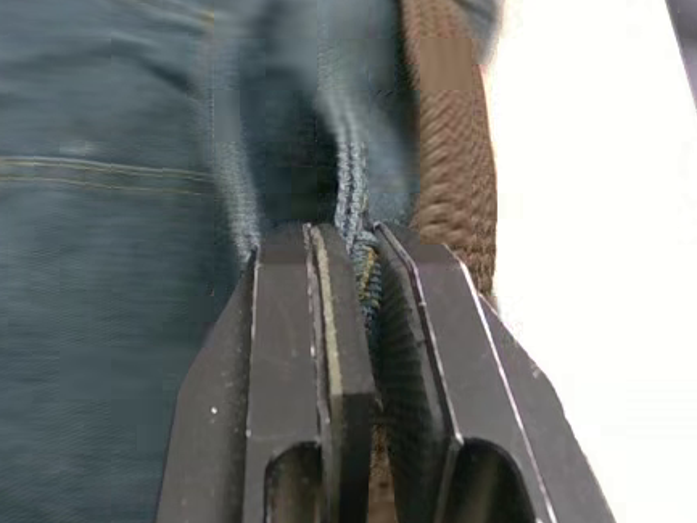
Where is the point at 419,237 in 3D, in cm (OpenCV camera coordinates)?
(0.9, -0.3, 8.6)

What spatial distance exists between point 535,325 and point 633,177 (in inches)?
4.01

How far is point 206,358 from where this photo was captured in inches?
2.59

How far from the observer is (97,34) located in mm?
246

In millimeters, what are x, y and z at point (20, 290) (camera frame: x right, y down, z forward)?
(-106, 9, 200)

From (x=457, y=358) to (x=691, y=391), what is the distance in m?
0.220

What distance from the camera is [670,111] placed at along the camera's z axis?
32.6 centimetres

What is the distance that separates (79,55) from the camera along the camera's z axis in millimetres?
241

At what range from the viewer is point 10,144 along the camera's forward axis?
0.727 ft

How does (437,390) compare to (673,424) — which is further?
(673,424)

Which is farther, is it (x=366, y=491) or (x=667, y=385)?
(x=667, y=385)

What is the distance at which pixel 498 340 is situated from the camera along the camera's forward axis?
0.228 ft

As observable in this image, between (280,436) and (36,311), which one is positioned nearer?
(280,436)

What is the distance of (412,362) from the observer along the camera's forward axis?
0.223ft

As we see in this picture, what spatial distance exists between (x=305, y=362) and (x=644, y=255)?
0.827ft

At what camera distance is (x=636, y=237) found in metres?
0.283

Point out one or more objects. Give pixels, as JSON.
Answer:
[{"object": "belt", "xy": [456, 121]}]
